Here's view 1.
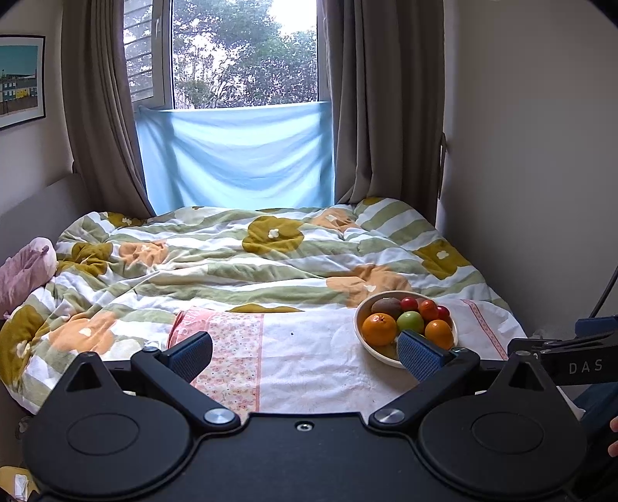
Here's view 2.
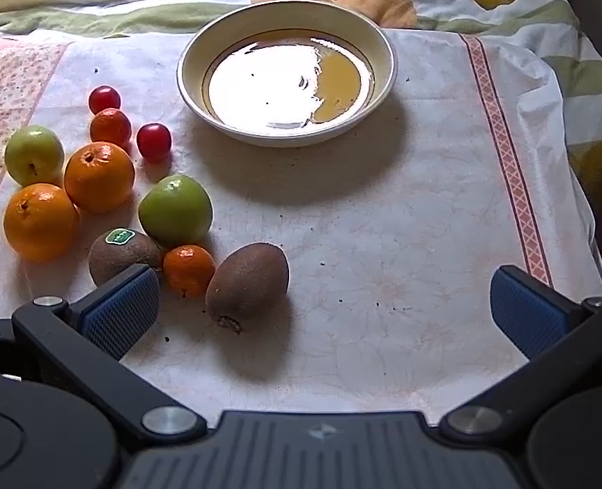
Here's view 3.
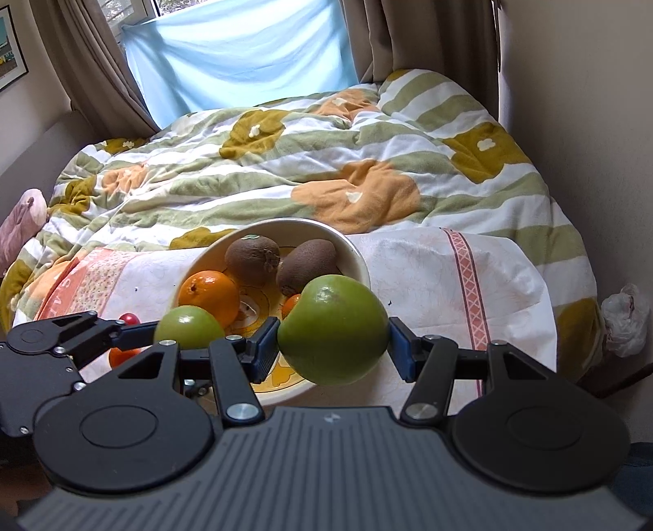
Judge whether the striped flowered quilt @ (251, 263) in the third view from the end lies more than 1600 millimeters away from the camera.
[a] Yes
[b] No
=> [b]
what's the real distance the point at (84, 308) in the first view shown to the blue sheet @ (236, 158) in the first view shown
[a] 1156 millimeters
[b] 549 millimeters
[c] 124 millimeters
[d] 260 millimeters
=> [a]
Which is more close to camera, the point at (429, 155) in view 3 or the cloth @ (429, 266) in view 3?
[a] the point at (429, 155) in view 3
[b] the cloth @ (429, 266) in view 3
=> [b]
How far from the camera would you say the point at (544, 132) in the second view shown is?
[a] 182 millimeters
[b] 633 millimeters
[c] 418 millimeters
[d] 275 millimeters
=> [c]
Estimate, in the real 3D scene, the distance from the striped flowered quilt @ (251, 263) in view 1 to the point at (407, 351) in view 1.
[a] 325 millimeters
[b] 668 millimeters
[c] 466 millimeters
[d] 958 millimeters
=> [d]
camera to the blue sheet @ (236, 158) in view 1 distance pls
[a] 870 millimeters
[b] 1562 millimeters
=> [b]
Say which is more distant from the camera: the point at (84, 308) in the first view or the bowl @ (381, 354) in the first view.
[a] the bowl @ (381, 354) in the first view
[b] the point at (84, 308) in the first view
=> [b]
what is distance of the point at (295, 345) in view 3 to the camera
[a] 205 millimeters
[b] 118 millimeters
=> [b]
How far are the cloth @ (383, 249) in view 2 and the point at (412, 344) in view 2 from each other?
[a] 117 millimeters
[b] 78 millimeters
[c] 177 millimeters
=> [b]
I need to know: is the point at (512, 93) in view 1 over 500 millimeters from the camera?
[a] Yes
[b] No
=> [a]
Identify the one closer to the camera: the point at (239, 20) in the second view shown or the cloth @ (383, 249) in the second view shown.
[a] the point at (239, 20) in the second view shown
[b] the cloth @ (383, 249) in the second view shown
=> [b]
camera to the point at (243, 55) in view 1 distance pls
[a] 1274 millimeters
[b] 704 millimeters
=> [a]
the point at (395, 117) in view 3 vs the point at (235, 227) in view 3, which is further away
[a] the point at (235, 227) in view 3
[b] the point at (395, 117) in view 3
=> [b]
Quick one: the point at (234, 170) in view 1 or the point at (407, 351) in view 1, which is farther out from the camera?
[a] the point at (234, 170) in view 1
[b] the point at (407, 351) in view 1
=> [a]
